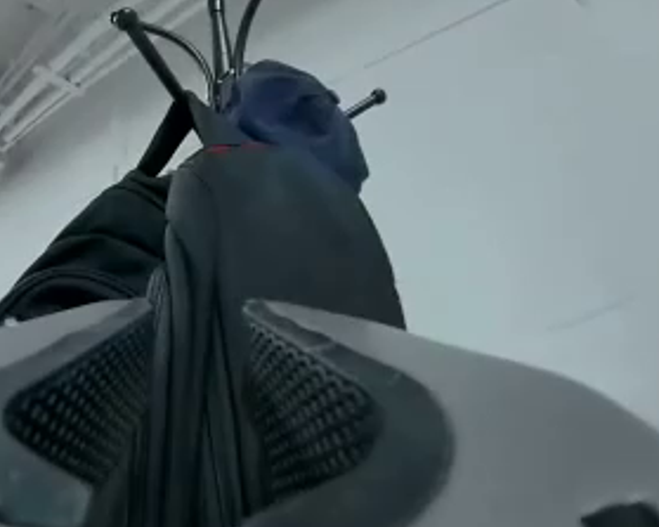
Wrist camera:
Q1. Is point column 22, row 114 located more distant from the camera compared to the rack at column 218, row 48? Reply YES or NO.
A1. YES.

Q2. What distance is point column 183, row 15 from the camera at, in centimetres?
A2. Maybe 135.3 centimetres.

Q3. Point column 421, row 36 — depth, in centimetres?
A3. That's 127.5 centimetres.

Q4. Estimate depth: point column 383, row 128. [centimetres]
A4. Roughly 133.4 centimetres from the viewpoint.

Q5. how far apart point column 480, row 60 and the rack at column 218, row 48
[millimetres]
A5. About 1131 millimetres, straight-line.

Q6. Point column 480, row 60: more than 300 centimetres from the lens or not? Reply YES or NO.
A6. NO.

